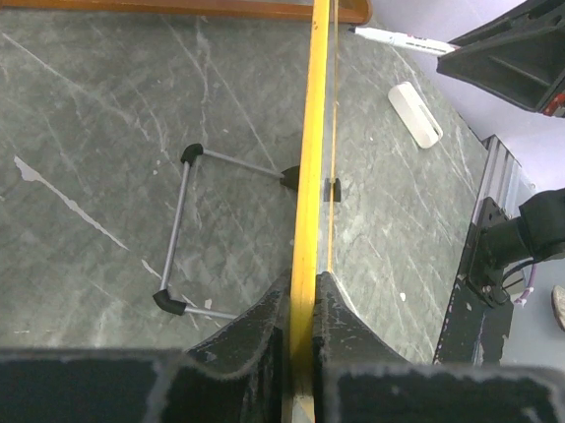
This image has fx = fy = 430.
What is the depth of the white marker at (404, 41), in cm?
31.8
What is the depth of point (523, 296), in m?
0.661
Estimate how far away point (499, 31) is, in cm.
30.5
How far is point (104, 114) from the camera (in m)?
0.352
